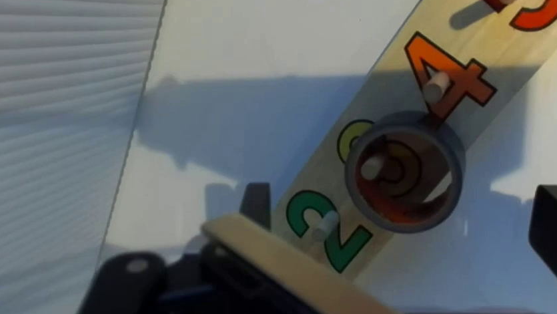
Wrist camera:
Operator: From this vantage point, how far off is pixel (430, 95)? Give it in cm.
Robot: ~20.0 cm
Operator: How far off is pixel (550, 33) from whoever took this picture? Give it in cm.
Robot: ~17.9 cm
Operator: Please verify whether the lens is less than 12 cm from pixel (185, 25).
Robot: No
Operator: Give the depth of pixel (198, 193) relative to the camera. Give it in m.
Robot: ~0.278 m
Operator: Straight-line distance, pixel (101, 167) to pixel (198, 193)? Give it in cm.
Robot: ~5.3 cm
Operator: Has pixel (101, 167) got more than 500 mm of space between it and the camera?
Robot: No
